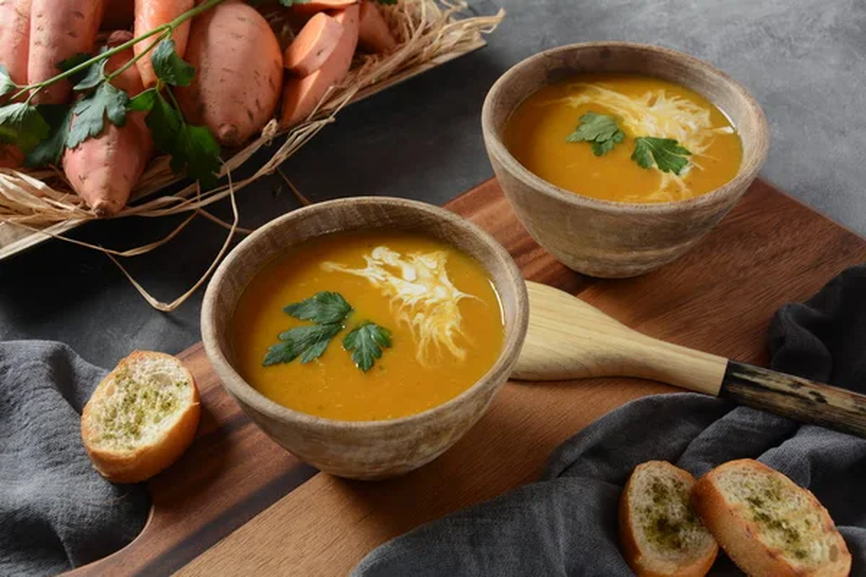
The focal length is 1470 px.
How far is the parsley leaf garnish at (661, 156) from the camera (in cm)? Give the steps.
Edges: (633, 150), (691, 162)
Real size ≈ 3.0 cm
Size in the image = √((691 - 633)² + (162 - 150)²) = 59 px
Distance = focal length · real size / size in the image = 1470 · 3.0 / 59 = 74.7 cm
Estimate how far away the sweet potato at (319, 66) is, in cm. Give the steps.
Edges: (360, 6), (279, 120)
Real size ≈ 8.8 cm
Size in the image = √((360 - 279)² + (120 - 6)²) = 140 px
Distance = focal length · real size / size in the image = 1470 · 8.8 / 140 = 92.4 cm
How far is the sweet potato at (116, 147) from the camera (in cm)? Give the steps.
Edges: (133, 53), (70, 187)
Real size ≈ 8.4 cm
Size in the image = √((133 - 70)² + (187 - 53)²) = 148 px
Distance = focal length · real size / size in the image = 1470 · 8.4 / 148 = 83.4 cm
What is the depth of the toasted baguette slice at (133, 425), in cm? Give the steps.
Edges: (140, 351), (140, 482)
Real size ≈ 6.1 cm
Size in the image = 482 - 351 = 131 px
Distance = focal length · real size / size in the image = 1470 · 6.1 / 131 = 68.5 cm
